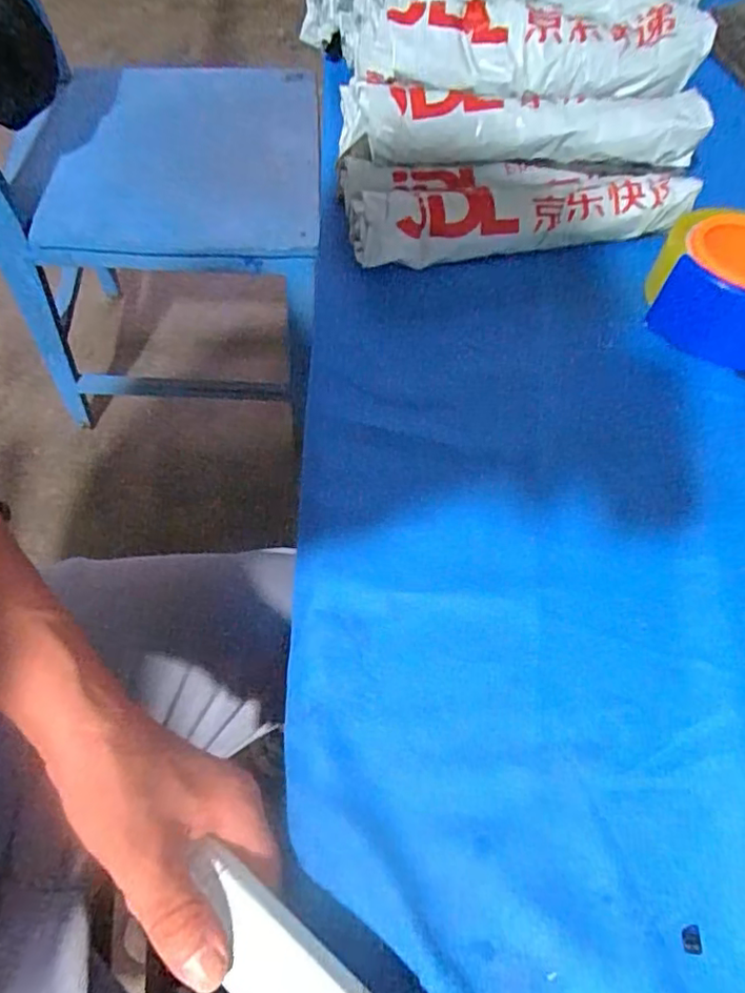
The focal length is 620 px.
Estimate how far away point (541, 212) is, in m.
0.47
